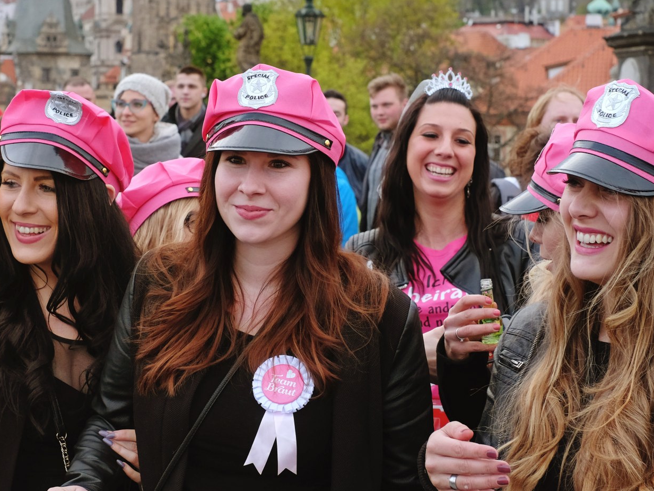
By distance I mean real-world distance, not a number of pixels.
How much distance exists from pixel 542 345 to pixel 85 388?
4.63 ft

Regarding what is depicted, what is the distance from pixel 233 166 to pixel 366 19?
40.0m

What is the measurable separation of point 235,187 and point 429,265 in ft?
4.68

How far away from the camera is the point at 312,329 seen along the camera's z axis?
2.75m

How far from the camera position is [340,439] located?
269 cm

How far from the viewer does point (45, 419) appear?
122 inches

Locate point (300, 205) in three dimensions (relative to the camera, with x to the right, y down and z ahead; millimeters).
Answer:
(-72, -109, 2813)

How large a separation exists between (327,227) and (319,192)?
0.33 feet

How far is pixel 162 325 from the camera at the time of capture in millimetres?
2804

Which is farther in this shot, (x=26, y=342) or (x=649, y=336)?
(x=26, y=342)

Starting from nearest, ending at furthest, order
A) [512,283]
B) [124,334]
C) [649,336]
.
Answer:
[649,336] → [124,334] → [512,283]

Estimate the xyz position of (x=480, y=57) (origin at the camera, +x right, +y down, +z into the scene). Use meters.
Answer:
(4.99, -6.13, 34.12)

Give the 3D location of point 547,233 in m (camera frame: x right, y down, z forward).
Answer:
(0.77, -0.04, 3.69)

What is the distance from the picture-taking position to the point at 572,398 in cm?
253

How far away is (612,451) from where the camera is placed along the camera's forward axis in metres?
2.37

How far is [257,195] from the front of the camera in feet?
9.09

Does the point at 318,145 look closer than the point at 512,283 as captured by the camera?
Yes

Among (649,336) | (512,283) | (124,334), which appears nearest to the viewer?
(649,336)

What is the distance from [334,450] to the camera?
2685mm

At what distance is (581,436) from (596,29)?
196ft

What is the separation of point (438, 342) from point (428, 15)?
121 ft

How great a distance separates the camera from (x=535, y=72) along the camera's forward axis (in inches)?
2157

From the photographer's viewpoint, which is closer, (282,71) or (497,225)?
(282,71)
